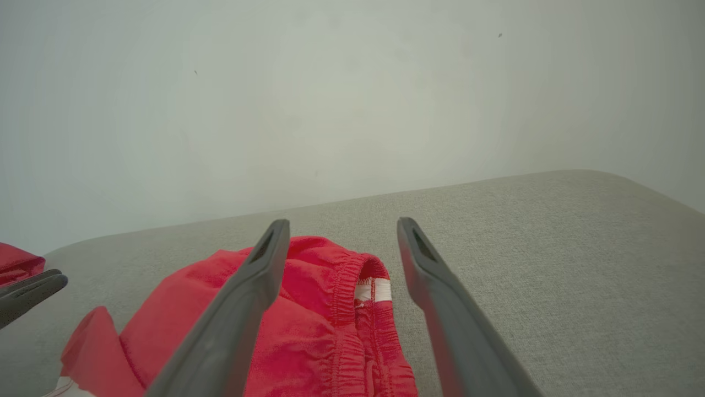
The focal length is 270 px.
Depth to the point at <283, 73>, please.
A) 509 mm
B) 247 mm
C) 120 mm
D) 58 mm
A) 509 mm
Of the two, the point at <119, 127> and the elastic waistband at <353, 275>, which one is farther back?
A) the elastic waistband at <353, 275>
B) the point at <119, 127>
B) the point at <119, 127>
How far would I have to move to get from the point at <283, 73> to the point at <475, 241> in a straight line?
A) 138 mm
B) 206 mm
C) 458 mm
D) 307 mm
C) 458 mm
Would you say the point at <152, 48> lies more than 1000 mm from where the camera is?
A) Yes
B) No
B) No
Length of the straight line joining the elastic waistband at <353, 275> and the point at <619, 312>?
A) 130 mm
B) 196 mm
B) 196 mm
What distance is the point at <136, 101> from the camera at?
A) 1779 mm
B) 984 mm
C) 545 mm
C) 545 mm
Can you tell how far the point at <619, 312> is from the camera?
A) 110 mm
B) 189 mm
B) 189 mm
I'd like the distance from the camera to the point at <475, 241>.
A) 28 mm
B) 282 mm
C) 61 mm
D) 131 mm
B) 282 mm
